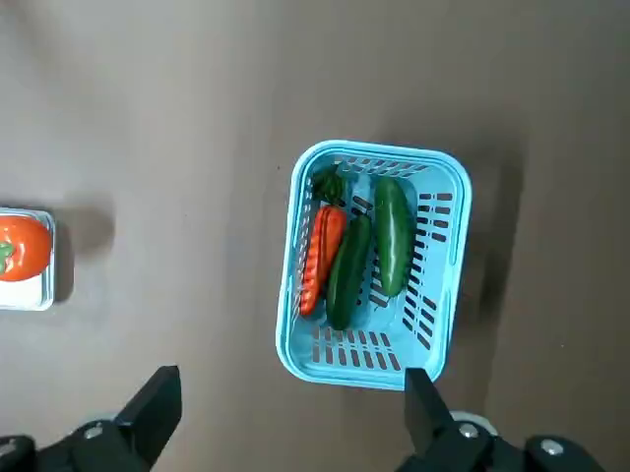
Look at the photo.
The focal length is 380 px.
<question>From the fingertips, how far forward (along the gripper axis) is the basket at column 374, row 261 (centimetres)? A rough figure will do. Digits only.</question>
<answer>42</answer>
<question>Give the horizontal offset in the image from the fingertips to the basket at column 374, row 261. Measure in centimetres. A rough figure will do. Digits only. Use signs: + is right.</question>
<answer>10</answer>
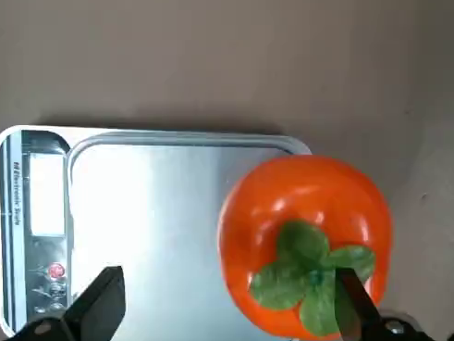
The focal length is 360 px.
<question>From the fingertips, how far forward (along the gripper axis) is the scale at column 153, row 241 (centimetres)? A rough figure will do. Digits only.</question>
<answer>6</answer>
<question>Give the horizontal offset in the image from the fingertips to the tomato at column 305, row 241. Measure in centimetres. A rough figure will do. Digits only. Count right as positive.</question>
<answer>3</answer>
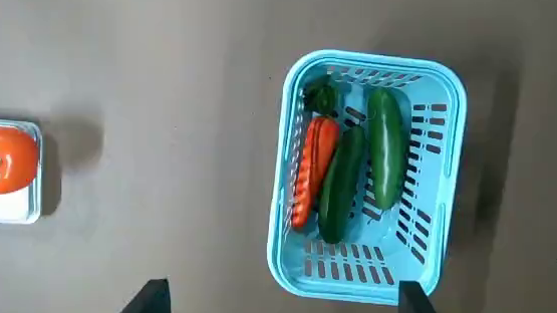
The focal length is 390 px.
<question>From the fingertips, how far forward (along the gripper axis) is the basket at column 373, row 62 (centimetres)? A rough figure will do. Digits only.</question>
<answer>28</answer>
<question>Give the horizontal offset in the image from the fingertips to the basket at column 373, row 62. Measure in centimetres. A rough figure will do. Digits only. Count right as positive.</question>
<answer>8</answer>
